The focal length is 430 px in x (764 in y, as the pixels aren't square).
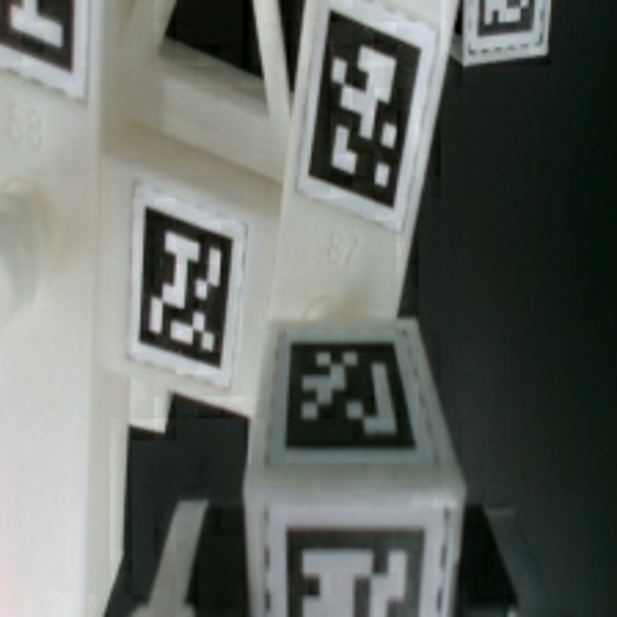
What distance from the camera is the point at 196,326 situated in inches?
4.27

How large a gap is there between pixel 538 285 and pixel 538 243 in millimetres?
12

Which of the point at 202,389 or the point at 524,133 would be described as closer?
the point at 202,389

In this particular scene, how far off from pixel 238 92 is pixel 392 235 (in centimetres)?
4.2

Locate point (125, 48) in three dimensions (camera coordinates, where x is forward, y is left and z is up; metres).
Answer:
(0.102, 0.044, 0.034)

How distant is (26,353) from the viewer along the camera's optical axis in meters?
0.11

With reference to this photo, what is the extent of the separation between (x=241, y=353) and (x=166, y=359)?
0.02m

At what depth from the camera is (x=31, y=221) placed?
96mm

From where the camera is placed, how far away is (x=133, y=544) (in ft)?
0.81

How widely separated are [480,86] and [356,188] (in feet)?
0.38

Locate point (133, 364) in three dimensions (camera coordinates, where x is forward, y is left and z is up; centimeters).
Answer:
(11.0, 4.5, -0.9)

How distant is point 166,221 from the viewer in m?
0.10

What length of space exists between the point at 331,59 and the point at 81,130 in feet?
0.18

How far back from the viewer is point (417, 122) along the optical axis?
97 mm

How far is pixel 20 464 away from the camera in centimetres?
11.5

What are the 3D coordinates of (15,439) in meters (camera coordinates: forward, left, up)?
(0.113, 0.077, -0.020)

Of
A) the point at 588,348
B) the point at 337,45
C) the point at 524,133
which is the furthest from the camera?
the point at 588,348

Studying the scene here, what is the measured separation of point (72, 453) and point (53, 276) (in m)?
0.03

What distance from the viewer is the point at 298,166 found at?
0.326 feet

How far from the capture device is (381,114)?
9.7 cm

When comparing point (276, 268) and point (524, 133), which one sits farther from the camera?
point (524, 133)

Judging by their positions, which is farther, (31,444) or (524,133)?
(524,133)

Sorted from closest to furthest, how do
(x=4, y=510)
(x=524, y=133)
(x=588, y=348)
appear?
(x=4, y=510), (x=524, y=133), (x=588, y=348)
